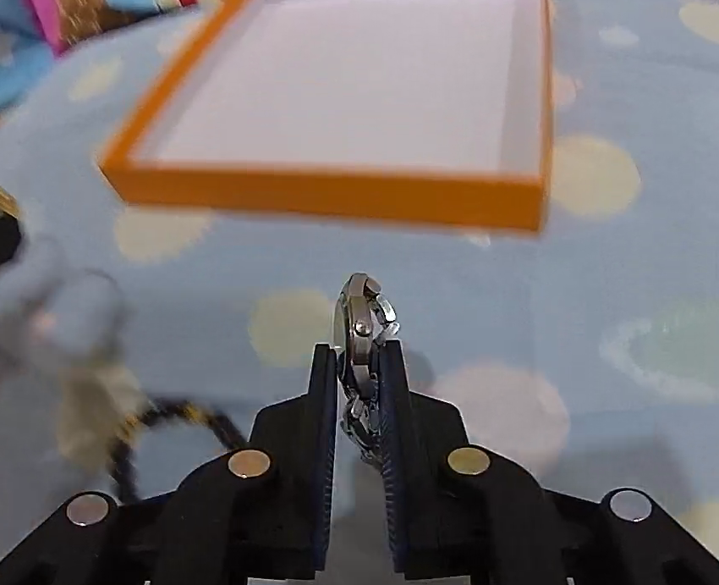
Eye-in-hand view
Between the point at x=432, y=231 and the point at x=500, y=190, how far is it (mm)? 36 millimetres.
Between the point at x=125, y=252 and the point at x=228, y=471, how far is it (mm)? 197 millimetres.
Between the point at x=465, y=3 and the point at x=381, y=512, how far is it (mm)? 292 millimetres.
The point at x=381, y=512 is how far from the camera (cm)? 15.2 centimetres.
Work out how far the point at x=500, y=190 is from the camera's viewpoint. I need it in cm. 17.6 centimetres.
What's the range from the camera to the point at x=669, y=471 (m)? 0.135 metres.
